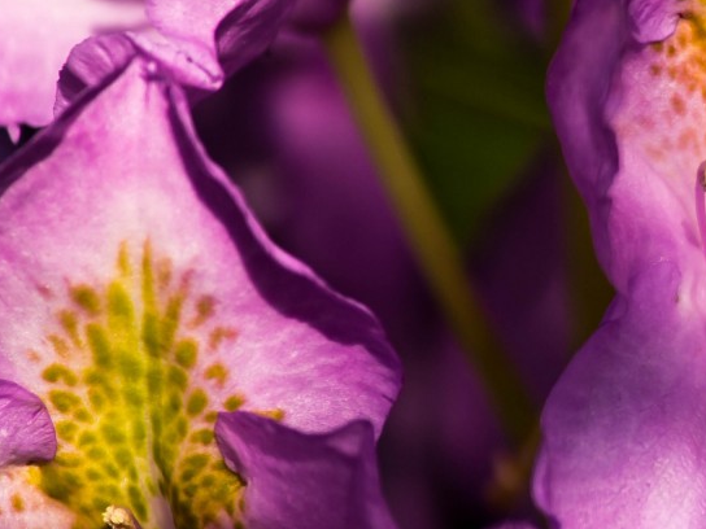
| the green stem @ (430, 234) farther than pixel (258, 355) by | 4 cm |
| direct distance pixel (258, 355)–the green stem @ (430, 234) | 4 cm |
| measured distance pixel (204, 441) to pixel (70, 187) | 2 cm |
